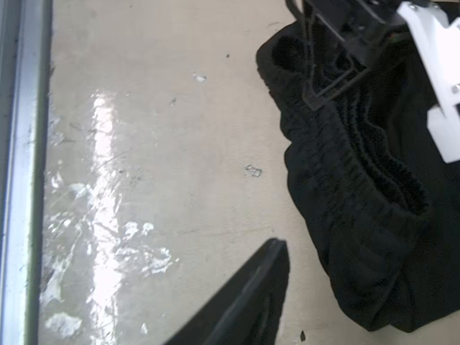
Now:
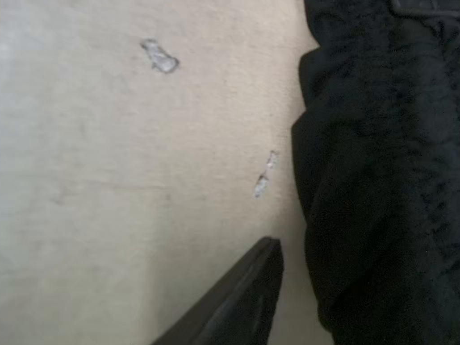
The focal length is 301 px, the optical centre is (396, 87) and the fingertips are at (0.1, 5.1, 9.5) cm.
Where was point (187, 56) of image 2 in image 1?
[264, 166]
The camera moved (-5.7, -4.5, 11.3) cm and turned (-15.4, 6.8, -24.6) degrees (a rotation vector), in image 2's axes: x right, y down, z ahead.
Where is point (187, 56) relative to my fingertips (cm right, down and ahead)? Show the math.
Match in image 1: (264, 166)
Lens distortion: small, but non-square pixels can throw off triangulation
Depth by eye ≈ 9.9 cm
Right of the camera = (x - centre x) × depth / focal length = (187 - 396) × 9.9 / 301 = -6.9 cm
Down from the camera = (y - centre y) × depth / focal length = (56 - 87) × 9.9 / 301 = -1.0 cm
From the fingertips = (right, down, depth) - fingertips = (-6.9, -1.0, 9.9) - (0.1, 5.1, 9.5) = (-7.0, -6.1, 0.4) cm
Is that point where the fingertips would close? no
